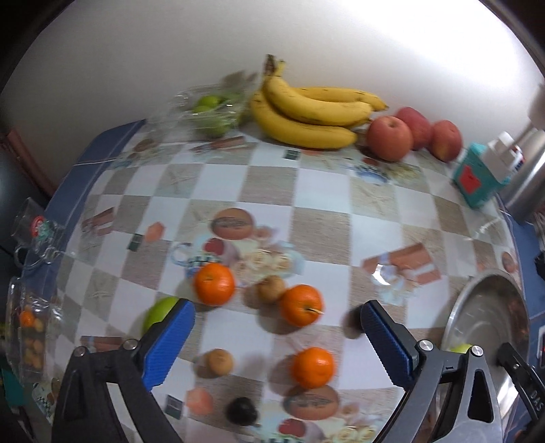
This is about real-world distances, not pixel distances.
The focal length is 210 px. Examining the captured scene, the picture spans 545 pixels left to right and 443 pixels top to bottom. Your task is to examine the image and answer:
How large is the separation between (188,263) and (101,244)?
16.6 centimetres

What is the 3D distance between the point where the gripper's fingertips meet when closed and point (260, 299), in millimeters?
70

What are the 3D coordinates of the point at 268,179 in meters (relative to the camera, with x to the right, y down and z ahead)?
(-0.010, -0.078, 0.259)

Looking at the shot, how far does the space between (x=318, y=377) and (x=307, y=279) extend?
0.10 m

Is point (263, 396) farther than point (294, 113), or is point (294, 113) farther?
point (294, 113)

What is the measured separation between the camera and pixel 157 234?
23.4 centimetres

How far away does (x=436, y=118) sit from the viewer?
11.22 inches

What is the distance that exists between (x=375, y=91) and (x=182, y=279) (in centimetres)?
44.1

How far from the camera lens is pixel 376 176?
0.26 meters

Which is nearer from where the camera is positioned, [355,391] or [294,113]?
[355,391]

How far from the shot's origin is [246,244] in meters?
0.22

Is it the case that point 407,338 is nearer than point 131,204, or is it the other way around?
point 407,338

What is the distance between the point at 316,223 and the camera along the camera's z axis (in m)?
0.23

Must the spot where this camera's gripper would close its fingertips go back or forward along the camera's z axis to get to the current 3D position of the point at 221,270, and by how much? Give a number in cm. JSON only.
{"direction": "forward", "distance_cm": 5.0}

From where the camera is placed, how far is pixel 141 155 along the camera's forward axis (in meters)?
0.31

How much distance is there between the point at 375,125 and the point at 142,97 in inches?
20.66

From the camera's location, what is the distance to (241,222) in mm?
234

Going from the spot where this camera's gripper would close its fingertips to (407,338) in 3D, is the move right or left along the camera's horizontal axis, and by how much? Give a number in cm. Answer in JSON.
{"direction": "right", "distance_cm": 5.7}

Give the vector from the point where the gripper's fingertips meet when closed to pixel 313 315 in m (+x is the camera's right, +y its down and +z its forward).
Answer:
(0.031, 0.027, 0.031)

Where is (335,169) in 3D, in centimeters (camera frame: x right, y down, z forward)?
(8.0, -9.6, 26.3)

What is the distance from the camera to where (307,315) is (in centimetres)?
16.0

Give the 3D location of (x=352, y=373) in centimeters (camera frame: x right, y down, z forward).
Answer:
(7.1, 12.4, 15.6)

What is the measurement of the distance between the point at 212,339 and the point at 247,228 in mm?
123

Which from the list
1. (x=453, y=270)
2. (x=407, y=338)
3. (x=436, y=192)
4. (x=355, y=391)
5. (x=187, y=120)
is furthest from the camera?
(x=187, y=120)

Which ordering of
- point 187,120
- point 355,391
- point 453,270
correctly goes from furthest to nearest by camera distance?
point 187,120, point 453,270, point 355,391

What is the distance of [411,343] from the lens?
0.218 ft

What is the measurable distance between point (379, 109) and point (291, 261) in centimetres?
28.6
